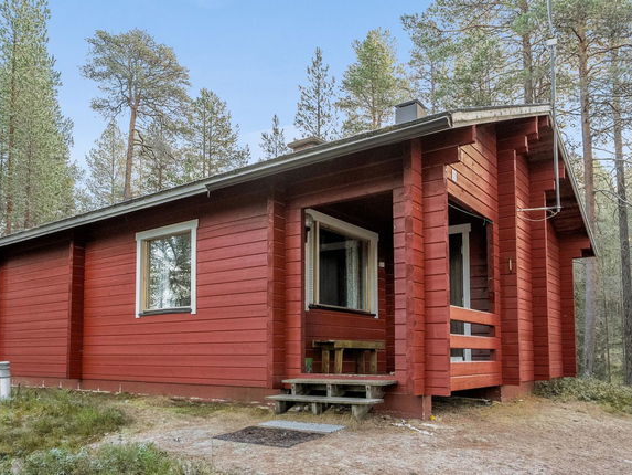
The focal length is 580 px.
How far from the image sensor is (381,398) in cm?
555

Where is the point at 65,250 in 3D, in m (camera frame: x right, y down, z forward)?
(-4.30, 0.22, 9.78)

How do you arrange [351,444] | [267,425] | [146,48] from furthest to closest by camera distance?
[146,48], [267,425], [351,444]

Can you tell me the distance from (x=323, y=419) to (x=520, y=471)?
203 centimetres

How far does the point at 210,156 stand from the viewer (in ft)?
76.7

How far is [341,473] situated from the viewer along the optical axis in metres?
3.62

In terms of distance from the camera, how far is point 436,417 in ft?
18.6

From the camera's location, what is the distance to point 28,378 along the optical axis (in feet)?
33.7

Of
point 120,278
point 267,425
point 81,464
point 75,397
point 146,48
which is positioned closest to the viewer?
point 81,464

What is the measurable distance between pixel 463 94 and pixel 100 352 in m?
12.3

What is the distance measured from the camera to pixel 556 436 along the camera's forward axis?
537cm

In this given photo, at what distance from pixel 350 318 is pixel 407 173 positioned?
9.66 ft

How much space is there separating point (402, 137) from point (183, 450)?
3.22 metres

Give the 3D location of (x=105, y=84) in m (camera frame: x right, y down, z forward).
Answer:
(-7.31, -5.30, 19.84)

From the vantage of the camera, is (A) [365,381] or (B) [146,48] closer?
(A) [365,381]

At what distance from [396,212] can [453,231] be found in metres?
2.86

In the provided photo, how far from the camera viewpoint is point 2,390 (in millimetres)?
7217

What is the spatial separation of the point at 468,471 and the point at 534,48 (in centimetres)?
1430

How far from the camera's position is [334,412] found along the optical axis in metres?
5.78

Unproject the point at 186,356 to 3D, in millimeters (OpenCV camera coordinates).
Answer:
(-1712, 1572, 7645)

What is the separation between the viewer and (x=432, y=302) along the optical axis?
565 cm

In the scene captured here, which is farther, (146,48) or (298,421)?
(146,48)

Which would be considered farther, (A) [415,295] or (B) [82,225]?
(B) [82,225]
